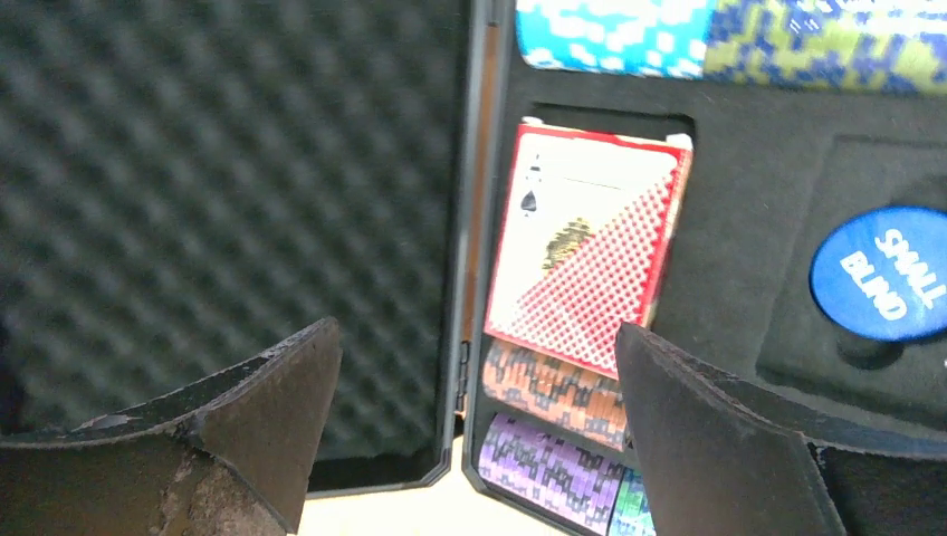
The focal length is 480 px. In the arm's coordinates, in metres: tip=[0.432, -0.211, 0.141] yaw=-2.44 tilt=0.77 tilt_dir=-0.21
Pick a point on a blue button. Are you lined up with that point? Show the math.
Blue button: at (879, 261)
Spot straight below the gripper: (556, 275)
Error right in the image ~ 0.109 m
Error up in the image ~ 0.016 m
Image right, in the arm's axes = (cos(yaw), sin(yaw)) = (cos(-2.44), sin(-2.44)) = (-0.764, -0.645)
Image up, in the arm's axes = (-sin(yaw), cos(yaw)) = (0.645, -0.764)
Move = error right * image right + error up * image up = 0.109 * (-0.764, -0.645) + 0.016 * (0.645, -0.764) = (-0.073, -0.083) m
Target = tip + move = (0.432, -0.211) + (-0.073, -0.083) = (0.359, -0.294) m
Distance to move = sqrt((-0.073)**2 + (-0.083)**2) = 0.111 m
Lined up (within 0.02 m)? 0.111 >= 0.02, so no
